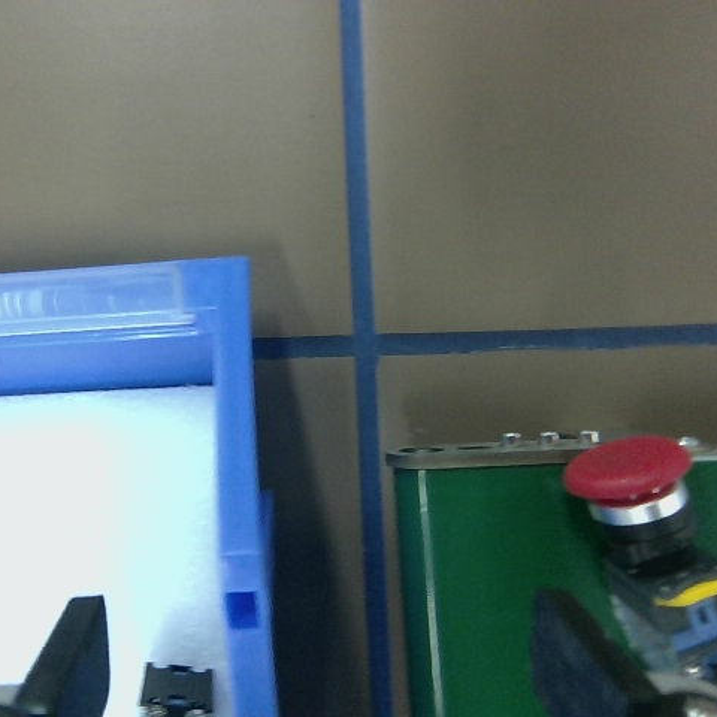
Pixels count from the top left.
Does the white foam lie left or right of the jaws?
left
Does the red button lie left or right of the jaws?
right
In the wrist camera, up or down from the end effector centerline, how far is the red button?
up 0.6 inches
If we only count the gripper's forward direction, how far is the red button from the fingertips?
2.6 inches
